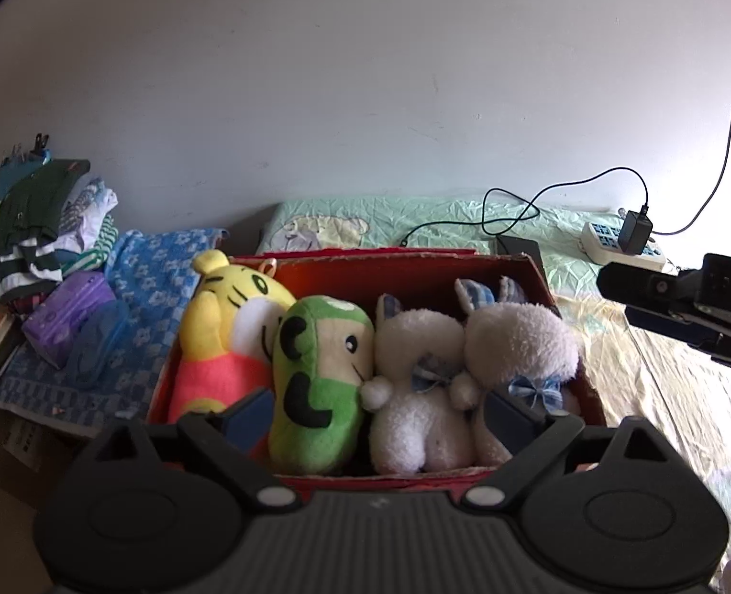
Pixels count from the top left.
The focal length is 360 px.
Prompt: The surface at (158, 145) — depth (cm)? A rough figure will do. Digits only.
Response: 57

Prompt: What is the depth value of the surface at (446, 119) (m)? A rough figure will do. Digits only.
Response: 0.55

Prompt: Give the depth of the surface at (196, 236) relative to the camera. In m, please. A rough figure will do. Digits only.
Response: 0.59

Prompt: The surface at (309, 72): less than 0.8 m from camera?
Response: Yes

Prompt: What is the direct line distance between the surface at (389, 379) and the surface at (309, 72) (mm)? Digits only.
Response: 513

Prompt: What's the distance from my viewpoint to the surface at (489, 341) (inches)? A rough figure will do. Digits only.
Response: 8

